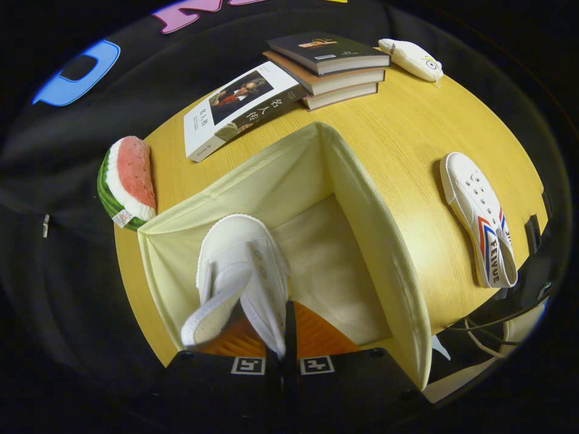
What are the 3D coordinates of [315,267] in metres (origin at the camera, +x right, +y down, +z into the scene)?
(0.039, 0.084, 0.281)

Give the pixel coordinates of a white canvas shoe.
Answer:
[244,266]

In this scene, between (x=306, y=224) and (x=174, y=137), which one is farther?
(x=174, y=137)

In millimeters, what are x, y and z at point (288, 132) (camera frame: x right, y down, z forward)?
(-1, -179, 336)

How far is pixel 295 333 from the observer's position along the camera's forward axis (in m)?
0.09

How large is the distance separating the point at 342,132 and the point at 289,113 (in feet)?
0.38

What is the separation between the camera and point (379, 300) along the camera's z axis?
24.3cm

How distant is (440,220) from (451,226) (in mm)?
25

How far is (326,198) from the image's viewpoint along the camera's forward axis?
0.29 meters

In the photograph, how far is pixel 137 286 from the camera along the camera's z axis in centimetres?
37.6

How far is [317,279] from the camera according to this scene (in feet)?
0.91

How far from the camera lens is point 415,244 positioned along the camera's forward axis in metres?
0.26

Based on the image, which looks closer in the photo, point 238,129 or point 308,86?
point 308,86

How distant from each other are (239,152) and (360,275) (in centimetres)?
31.9

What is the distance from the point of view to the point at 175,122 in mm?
440

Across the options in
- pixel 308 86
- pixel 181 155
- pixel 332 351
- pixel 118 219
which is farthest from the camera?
pixel 181 155

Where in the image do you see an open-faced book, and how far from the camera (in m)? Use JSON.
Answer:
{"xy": [235, 111], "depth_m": 0.304}

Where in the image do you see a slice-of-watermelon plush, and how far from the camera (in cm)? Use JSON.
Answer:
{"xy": [128, 181], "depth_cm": 31.3}

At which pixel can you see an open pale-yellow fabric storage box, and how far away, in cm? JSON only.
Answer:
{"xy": [374, 205], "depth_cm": 12.4}

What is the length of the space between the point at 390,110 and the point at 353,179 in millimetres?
302

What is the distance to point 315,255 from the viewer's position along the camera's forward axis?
28.4 centimetres

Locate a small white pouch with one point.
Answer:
(411, 59)
